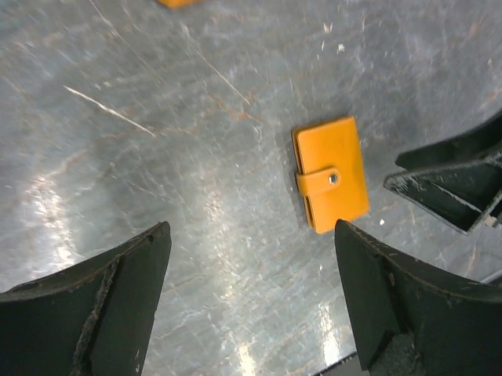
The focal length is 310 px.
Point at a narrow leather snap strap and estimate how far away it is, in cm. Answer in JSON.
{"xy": [314, 183], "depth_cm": 29.4}
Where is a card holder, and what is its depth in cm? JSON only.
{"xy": [330, 176], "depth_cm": 29.9}
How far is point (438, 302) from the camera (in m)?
0.066
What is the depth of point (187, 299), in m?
0.274
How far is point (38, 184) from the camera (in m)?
0.217
